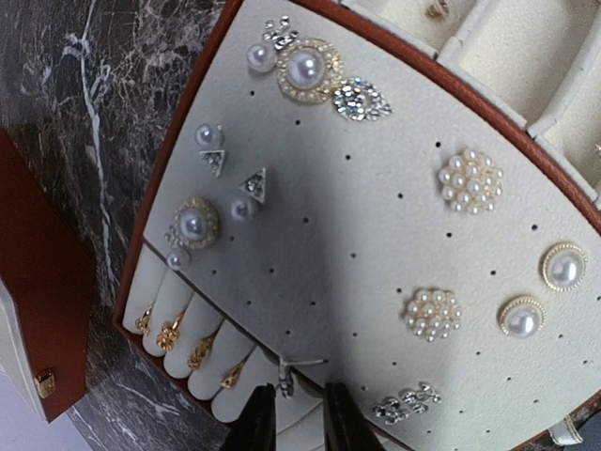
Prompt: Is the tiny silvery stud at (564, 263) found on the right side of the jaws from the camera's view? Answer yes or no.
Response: Yes.

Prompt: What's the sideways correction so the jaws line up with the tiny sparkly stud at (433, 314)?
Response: 0.031 meters to the right.

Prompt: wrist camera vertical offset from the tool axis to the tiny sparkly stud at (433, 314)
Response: 0.040 meters up.

